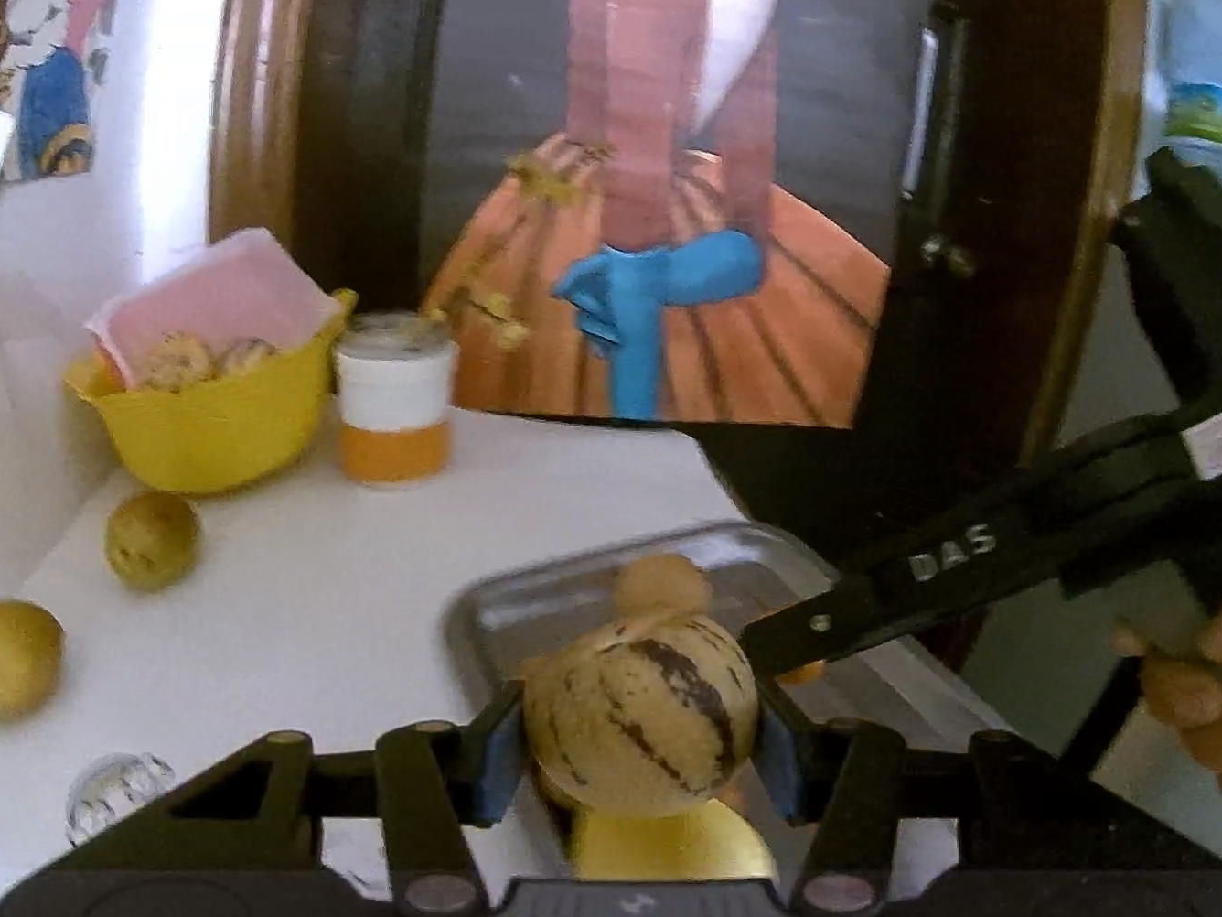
Would a hand coming straight in from the right edge of the frame pass the striped melon-like fruit located at x=641, y=717's horizontal position before reaching the duller brownish-green fruit located at x=154, y=530's?
=> Yes
In this photo, which edge of the duller brownish-green fruit located at x=154, y=530 faces toward the yellow oval fruit located at x=657, y=580: left or right?
=> Right
